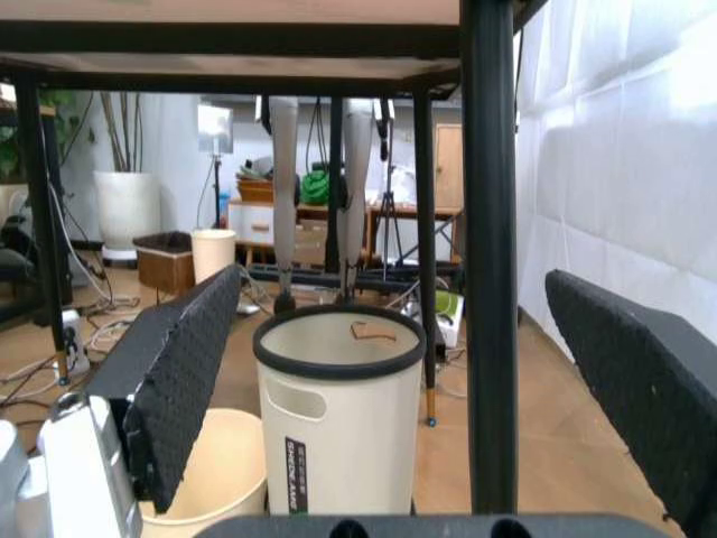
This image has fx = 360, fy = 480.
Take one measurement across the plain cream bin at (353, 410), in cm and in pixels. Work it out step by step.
Actual size ≈ 18.8 cm
Opposite edges: (261, 410), (417, 410)
Size in the image = 417 − 261 = 156 px
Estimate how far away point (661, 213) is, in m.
0.931
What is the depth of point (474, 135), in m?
0.331
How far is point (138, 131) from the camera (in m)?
2.662
